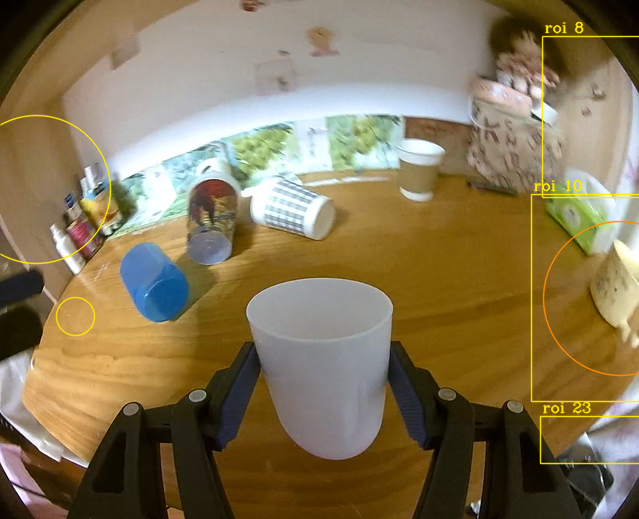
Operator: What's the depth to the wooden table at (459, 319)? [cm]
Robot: 20.1 cm.
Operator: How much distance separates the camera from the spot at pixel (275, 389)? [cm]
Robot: 9.7 cm.
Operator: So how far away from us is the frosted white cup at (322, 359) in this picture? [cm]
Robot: 8.0 cm.
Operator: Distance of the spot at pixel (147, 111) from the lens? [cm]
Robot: 31.9 cm.
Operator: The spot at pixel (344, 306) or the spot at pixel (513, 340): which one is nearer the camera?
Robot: The spot at pixel (344, 306).
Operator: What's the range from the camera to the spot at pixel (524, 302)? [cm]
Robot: 20.0 cm.
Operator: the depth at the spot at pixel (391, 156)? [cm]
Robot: 45.4 cm.
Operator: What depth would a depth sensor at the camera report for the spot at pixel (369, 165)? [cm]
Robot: 45.1 cm.
